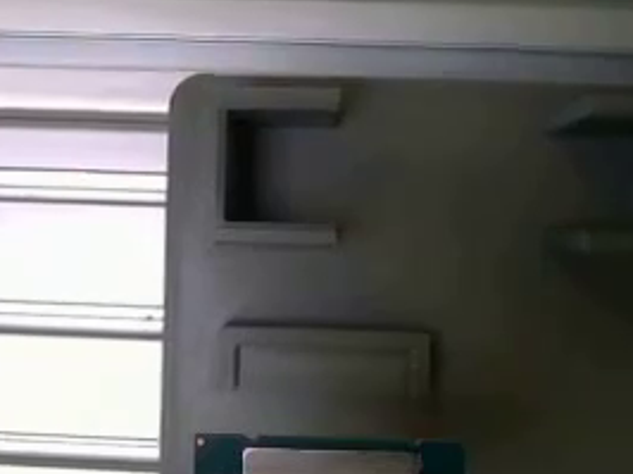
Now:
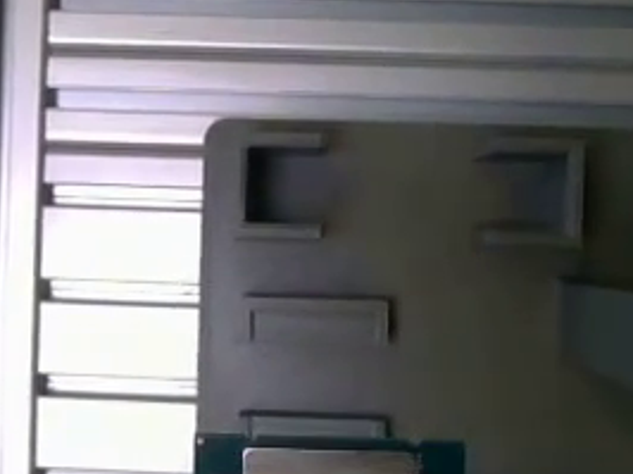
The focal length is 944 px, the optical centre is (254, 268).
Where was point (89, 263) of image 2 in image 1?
[13, 277]
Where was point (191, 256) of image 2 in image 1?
[152, 267]
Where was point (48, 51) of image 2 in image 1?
out of view
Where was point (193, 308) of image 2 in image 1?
[155, 339]
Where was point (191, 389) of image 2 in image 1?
[152, 449]
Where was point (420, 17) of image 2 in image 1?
out of view
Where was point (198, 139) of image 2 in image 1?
[162, 104]
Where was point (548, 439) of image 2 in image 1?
out of view
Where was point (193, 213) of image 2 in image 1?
[155, 208]
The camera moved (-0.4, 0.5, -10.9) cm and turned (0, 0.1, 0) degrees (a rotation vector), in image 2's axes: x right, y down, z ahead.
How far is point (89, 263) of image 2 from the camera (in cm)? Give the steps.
Same point in image 1: (13, 277)
Lens distortion: small
With the camera's turn undone = (13, 277) rotated by (0, -0.1, 0) degrees = (11, 277)
Parallax in x = 11 − 89 = -78 px
Pixels from centre = 11 − 254 = -243 px
Depth = (focal length × move right − pixels from centre × move ahead) ÷ parallax = (944 × (-0.4) − (-243) × (-10.9)) ÷ (-78) = (-377.6 − 2648.7) ÷ (-78) = -3026.3 ÷ (-78) = 38.8 cm
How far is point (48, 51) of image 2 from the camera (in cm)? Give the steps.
Same point in image 1: out of view, so can't triangulate
Depth ≈ 39.2 cm
